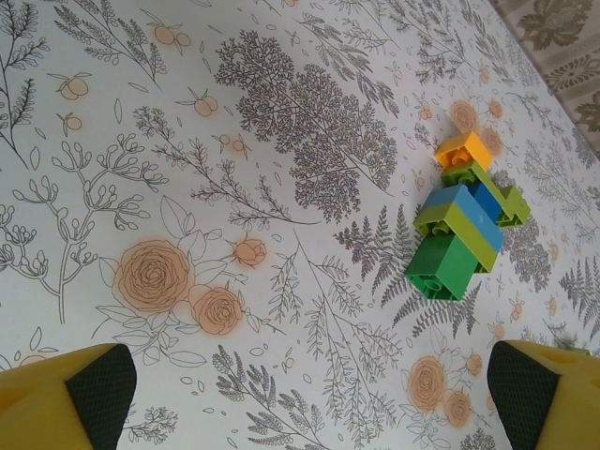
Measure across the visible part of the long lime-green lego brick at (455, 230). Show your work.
True size ≈ 6.8 cm
Endpoints: (423, 209), (496, 258)
Apparent size = √((496 − 423)² + (258 − 209)²) = 88 px
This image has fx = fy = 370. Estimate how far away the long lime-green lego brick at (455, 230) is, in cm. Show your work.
Depth = focal length × true size ÷ apparent size = 370 × 6.8 ÷ 88 = 28.6 cm
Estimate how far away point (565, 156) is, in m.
0.431
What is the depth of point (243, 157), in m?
0.232
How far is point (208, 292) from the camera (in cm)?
21.0
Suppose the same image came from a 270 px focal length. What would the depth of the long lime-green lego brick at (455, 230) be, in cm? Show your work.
Depth = focal length × true size ÷ apparent size = 270 × 6.8 ÷ 88 = 20.9 cm
